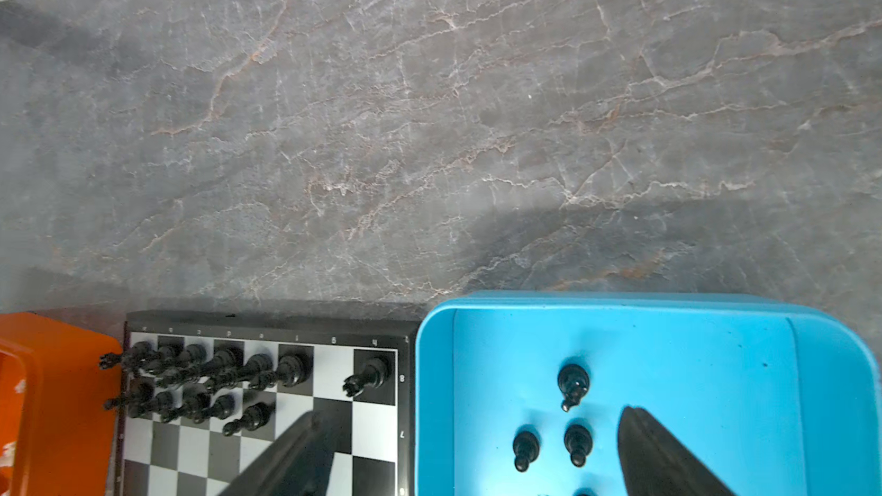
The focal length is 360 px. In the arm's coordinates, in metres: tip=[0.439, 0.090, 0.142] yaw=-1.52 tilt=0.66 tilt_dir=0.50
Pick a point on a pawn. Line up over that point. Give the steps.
Pawn: pixel (525, 443)
Going straight down, the gripper lands at: (536, 337)
Error right in the picture ≈ -0.007 m
Error up in the picture ≈ -0.055 m
Picture right, in the arm's axes = (cos(yaw), sin(yaw)) = (cos(-1.52), sin(-1.52)) = (0.051, -0.999)
Picture up, in the arm's axes = (-sin(yaw), cos(yaw)) = (0.999, 0.051)
Move = error right × picture right + error up × picture up = -0.007 × (0.051, -0.999) + (-0.055) × (0.999, 0.051) = (-0.055, 0.004) m
Goal = tip + move = (0.439, 0.090) + (-0.055, 0.004) = (0.384, 0.094) m
Length of the move = √((-0.055)² + 0.004²) = 0.055 m
Lined up already (within 0.02 m)? 0.055 ≥ 0.02, so no
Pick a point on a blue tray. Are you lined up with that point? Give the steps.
Blue tray: pixel (754, 375)
Going straight down, the gripper lands at: (536, 337)
Error right in the picture ≈ 0.111 m
Error up in the picture ≈ -0.012 m
Picture right, in the arm's axes = (cos(yaw), sin(yaw)) = (cos(-1.52), sin(-1.52)) = (0.051, -0.999)
Picture up, in the arm's axes = (-sin(yaw), cos(yaw)) = (0.999, 0.051)
Move = error right × picture right + error up × picture up = 0.111 × (0.051, -0.999) + (-0.012) × (0.999, 0.051) = (-0.006, -0.112) m
Goal = tip + move = (0.439, 0.090) + (-0.006, -0.112) = (0.433, -0.022) m
Length of the move = √((-0.006)² + (-0.112)²) = 0.112 m
Lined up (within 0.02 m)? 0.112 ≥ 0.02, so no
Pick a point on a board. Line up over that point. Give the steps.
Board: pixel (179, 460)
Going straight down, the gripper lands at: (536, 337)
Error right in the picture ≈ -0.273 m
Error up in the picture ≈ -0.099 m
Picture right, in the arm's axes = (cos(yaw), sin(yaw)) = (cos(-1.52), sin(-1.52)) = (0.051, -0.999)
Picture up, in the arm's axes = (-sin(yaw), cos(yaw)) = (0.999, 0.051)
Move = error right × picture right + error up × picture up = -0.273 × (0.051, -0.999) + (-0.099) × (0.999, 0.051) = (-0.113, 0.268) m
Goal = tip + move = (0.439, 0.090) + (-0.113, 0.268) = (0.326, 0.358) m
Length of the move = √((-0.113)² + 0.268²) = 0.291 m
Lined up already (within 0.02 m)? 0.291 ≥ 0.02, so no
